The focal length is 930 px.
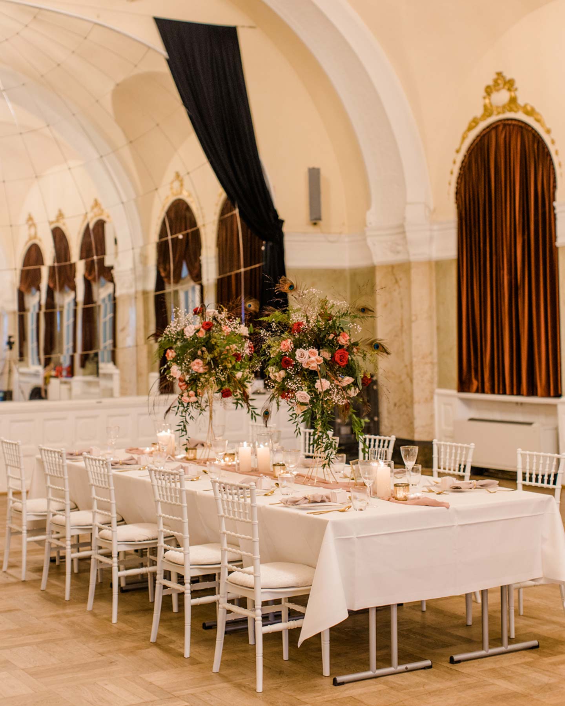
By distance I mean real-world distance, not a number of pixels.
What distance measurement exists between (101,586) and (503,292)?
251 inches

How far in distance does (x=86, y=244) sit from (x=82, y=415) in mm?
3964

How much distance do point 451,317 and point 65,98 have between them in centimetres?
646

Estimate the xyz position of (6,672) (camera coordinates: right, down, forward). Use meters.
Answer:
(-1.33, 1.55, 4.47)

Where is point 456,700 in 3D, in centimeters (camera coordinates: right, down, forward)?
(75, 150, 399)

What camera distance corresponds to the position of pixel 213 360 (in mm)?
6273

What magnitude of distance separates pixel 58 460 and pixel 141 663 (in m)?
1.84

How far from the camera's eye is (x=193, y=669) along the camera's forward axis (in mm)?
4488

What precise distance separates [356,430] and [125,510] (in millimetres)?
1818

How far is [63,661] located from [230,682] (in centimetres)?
94

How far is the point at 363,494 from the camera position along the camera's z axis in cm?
441

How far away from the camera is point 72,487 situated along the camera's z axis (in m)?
6.83

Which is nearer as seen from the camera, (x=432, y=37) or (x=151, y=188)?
(x=432, y=37)

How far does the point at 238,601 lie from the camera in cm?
544

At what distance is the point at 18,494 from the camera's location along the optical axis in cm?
1052

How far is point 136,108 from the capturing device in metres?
13.2

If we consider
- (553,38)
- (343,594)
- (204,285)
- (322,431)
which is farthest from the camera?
(204,285)

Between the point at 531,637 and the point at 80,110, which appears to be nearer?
the point at 531,637

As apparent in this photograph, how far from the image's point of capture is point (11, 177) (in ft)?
45.4

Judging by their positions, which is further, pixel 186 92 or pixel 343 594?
pixel 186 92

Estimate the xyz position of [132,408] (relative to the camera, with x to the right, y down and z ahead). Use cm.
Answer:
(-186, 69, 1148)

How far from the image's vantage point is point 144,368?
14.0 m

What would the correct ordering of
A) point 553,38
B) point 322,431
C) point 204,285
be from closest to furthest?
point 322,431
point 553,38
point 204,285
